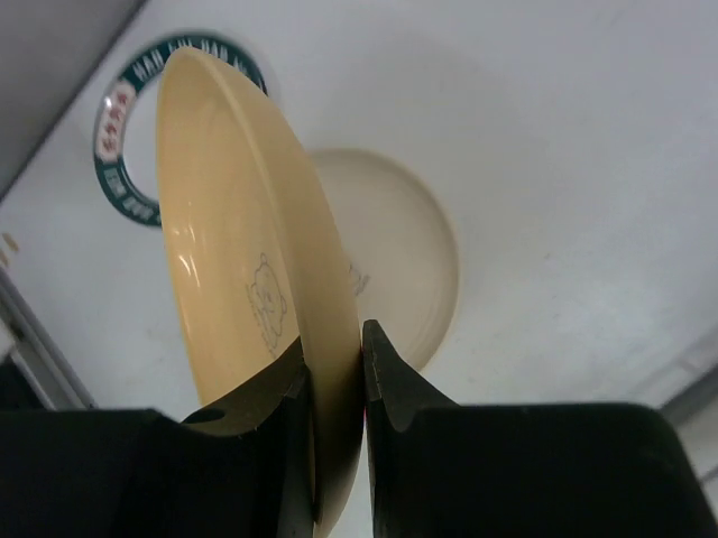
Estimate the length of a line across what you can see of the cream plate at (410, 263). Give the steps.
Real size ≈ 16.4 cm
Edges: (369, 152), (431, 357)
Size in pixels = √((431 - 369)² + (357 - 152)²) = 214 px
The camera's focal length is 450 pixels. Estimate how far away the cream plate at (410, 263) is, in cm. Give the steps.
Depth = focal length × real size / size in pixels = 450 × 16.4 / 214 = 34.5 cm
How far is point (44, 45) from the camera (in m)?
0.482
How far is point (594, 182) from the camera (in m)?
0.300
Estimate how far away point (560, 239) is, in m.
0.303
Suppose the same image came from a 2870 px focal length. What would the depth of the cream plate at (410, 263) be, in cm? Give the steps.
Depth = focal length × real size / size in pixels = 2870 × 16.4 / 214 = 219.9 cm
